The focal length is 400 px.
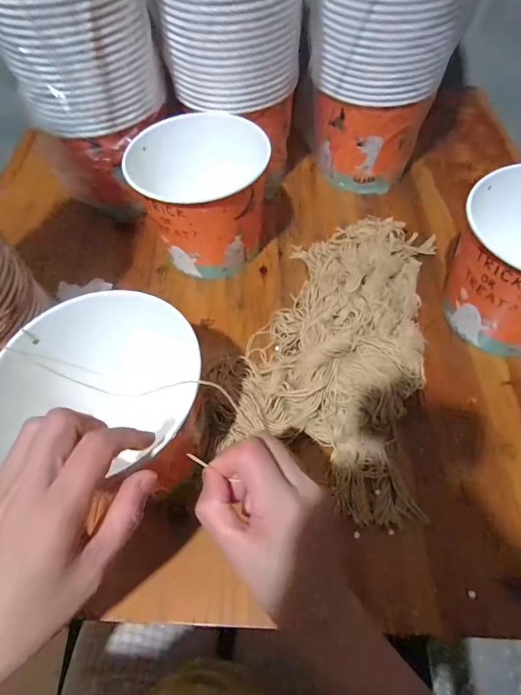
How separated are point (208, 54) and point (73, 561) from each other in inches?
20.09

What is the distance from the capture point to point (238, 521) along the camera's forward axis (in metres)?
0.247

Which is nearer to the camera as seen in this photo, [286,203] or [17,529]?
[17,529]

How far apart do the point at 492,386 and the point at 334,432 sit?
18.1cm

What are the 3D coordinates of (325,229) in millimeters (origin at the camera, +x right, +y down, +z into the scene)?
(91, -165, 560)

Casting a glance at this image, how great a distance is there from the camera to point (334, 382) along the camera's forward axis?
37.8cm

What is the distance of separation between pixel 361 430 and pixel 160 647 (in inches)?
13.55

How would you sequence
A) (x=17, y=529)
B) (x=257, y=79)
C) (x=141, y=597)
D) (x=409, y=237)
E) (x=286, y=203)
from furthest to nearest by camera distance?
1. (x=286, y=203)
2. (x=409, y=237)
3. (x=257, y=79)
4. (x=141, y=597)
5. (x=17, y=529)

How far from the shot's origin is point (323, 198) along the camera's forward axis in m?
0.600

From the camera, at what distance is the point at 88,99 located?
0.442 m

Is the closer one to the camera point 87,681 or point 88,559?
point 88,559

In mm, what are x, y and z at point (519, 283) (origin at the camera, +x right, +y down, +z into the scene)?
(227, -56, 349)

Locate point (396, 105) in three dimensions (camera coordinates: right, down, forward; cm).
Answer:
(16.7, -29.8, 49.2)

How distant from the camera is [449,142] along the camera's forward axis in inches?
25.88

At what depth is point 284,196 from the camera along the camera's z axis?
613 mm

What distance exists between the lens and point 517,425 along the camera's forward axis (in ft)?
1.291

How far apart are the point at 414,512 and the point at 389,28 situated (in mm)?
491

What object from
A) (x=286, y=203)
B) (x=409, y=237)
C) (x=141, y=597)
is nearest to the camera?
(x=141, y=597)

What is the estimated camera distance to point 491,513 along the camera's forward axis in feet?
1.185

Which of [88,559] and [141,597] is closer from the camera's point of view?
[88,559]

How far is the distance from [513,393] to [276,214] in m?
0.383

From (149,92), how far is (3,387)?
1.261 ft

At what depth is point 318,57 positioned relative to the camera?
19.36 inches
